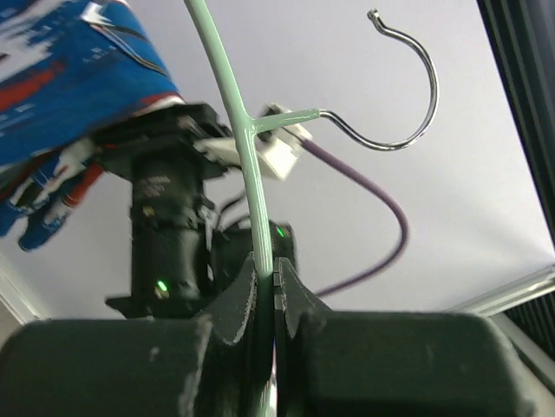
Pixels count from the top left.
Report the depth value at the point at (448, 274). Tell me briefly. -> The point at (448, 274) sits 66.7 centimetres from the camera.
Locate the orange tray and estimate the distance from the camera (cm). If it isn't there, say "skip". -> skip
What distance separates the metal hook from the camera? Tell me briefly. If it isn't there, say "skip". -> Seen from the camera, the metal hook lies at a depth of 56.8 centimetres.
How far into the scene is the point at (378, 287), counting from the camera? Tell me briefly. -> From the lens, the point at (378, 287) is about 67.8 centimetres away.
